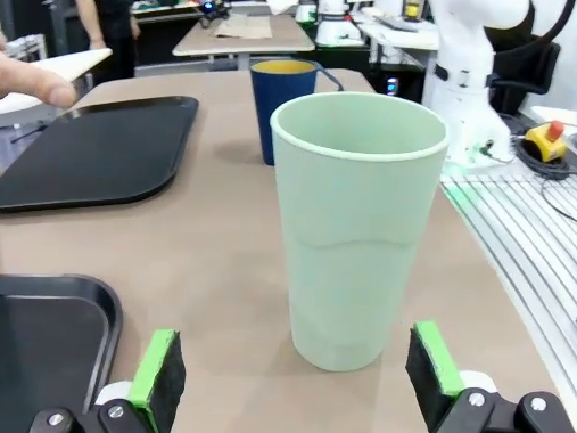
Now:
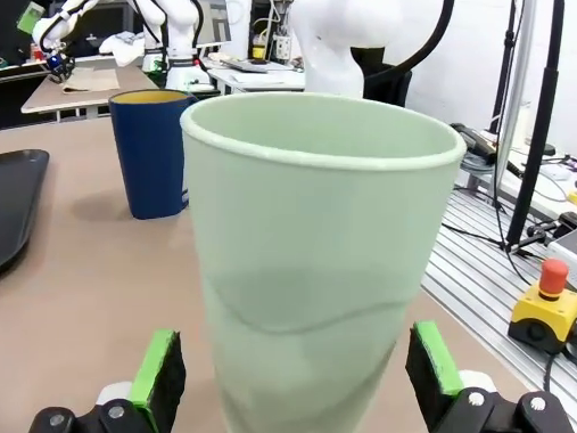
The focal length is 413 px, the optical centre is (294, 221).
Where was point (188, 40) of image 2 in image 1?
out of view
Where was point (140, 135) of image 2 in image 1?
[274, 98]
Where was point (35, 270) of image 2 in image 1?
[179, 196]
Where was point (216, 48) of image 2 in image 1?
[370, 3]
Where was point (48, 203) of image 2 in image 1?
[195, 144]
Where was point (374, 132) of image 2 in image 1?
[411, 129]
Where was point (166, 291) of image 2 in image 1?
[279, 223]
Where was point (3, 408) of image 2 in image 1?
[139, 290]
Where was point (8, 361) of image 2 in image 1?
[149, 259]
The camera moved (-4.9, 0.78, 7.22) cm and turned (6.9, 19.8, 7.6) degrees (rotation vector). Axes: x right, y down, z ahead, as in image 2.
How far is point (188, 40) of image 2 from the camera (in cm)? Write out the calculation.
Same point in image 1: out of view, so can't triangulate
Estimated depth ≈ 163.9 cm
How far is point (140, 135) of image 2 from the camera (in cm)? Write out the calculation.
Same point in image 1: (274, 98)
Lens distortion: too large to triangulate
Estimated depth ≈ 34.5 cm
